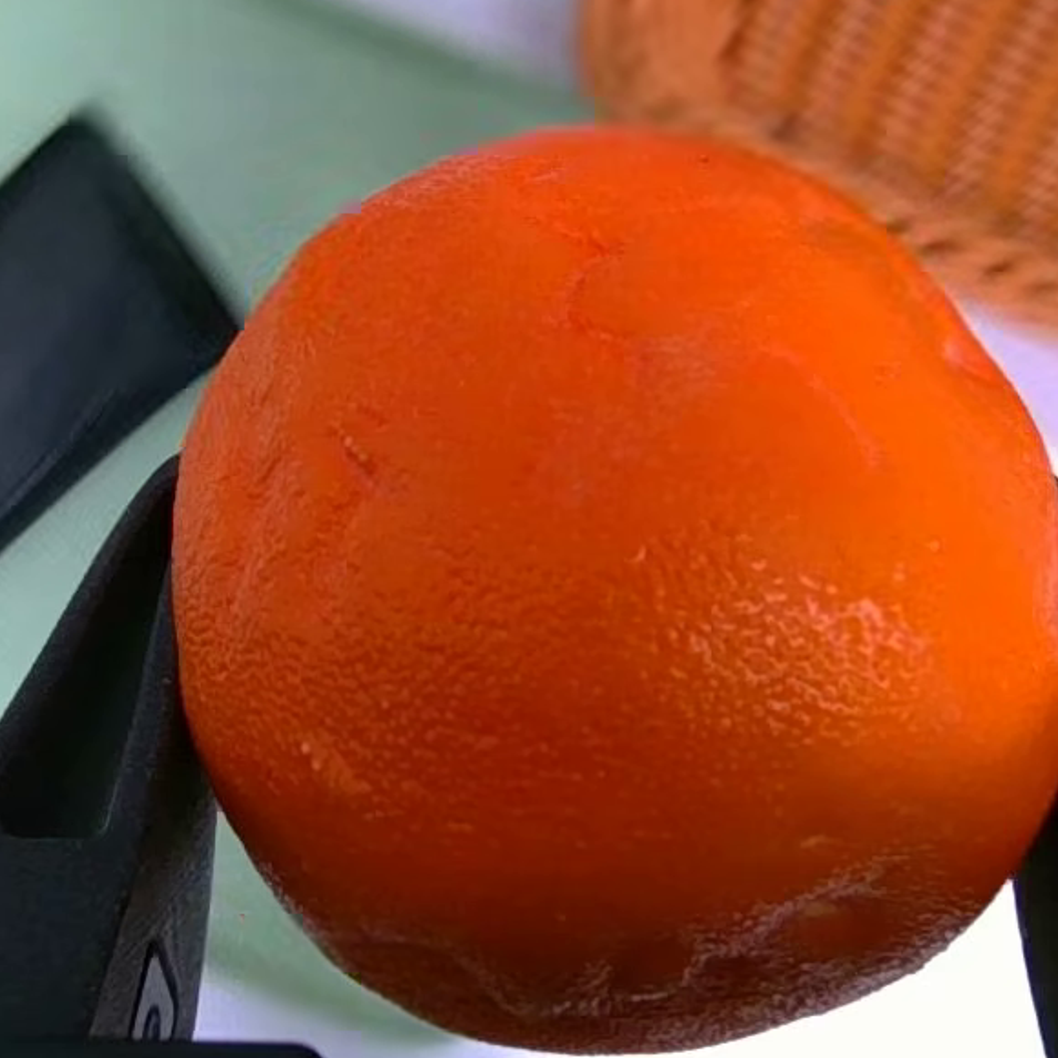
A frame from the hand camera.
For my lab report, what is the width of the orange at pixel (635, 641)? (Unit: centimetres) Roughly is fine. About 6 centimetres.
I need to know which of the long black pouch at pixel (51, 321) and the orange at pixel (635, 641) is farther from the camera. The long black pouch.
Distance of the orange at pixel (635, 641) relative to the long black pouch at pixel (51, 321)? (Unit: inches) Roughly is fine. About 11 inches.
